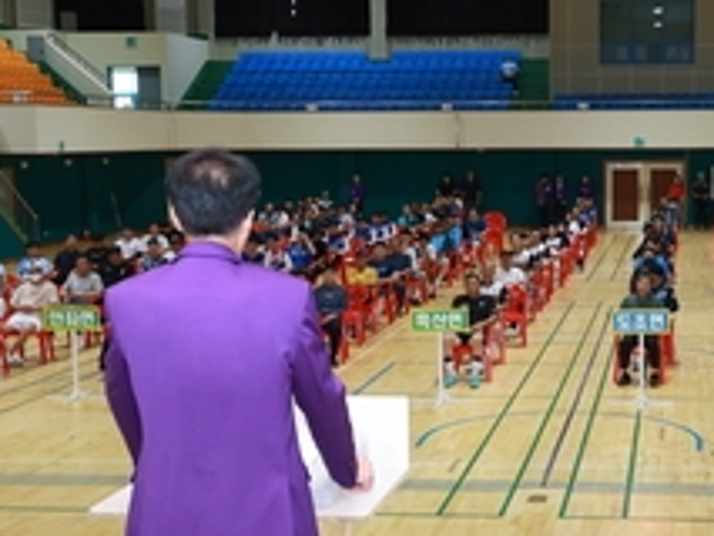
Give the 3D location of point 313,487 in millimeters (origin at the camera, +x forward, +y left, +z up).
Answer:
(3541, 112, -603)

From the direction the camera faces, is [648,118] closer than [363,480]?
No

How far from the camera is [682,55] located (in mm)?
35777

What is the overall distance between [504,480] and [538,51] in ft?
99.8

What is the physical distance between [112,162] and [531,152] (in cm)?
1214

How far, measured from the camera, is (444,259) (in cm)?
2208

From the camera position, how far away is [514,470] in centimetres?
1041

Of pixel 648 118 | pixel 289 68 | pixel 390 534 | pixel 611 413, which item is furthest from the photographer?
pixel 289 68

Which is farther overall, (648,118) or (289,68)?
(289,68)

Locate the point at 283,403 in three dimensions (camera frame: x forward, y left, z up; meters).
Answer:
(3.12, 0.17, -0.33)

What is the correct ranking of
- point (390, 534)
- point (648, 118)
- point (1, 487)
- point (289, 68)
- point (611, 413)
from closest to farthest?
point (390, 534)
point (1, 487)
point (611, 413)
point (648, 118)
point (289, 68)

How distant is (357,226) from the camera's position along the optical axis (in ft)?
83.9

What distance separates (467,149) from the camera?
115 feet

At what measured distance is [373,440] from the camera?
3789 mm

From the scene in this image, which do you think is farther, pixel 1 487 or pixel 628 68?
pixel 628 68

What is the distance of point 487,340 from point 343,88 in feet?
77.6

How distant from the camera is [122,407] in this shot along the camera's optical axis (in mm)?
3265

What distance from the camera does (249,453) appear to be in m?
3.10

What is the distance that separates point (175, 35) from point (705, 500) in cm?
3232

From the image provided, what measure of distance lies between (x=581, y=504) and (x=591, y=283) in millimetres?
15247

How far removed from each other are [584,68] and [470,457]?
27077 mm

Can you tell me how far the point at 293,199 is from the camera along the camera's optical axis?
39114 mm

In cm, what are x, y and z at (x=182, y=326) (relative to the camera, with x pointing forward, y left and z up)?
(311, 40, -14)
